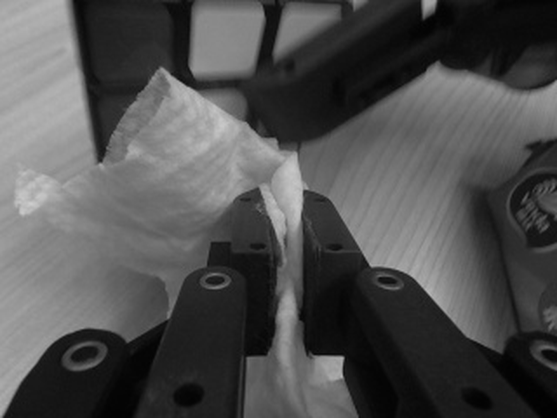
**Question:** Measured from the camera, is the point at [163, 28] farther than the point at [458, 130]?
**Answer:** no

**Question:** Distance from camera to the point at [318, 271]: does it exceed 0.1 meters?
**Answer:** no

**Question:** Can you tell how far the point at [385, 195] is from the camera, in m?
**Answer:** 0.192 meters

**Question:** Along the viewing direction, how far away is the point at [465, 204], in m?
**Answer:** 0.199 meters

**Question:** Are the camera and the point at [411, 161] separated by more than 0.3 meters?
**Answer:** no

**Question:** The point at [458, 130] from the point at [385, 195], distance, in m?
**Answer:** 0.077 meters

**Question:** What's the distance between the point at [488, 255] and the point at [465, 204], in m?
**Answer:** 0.028 meters

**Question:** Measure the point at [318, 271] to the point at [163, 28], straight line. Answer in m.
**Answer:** 0.055 meters

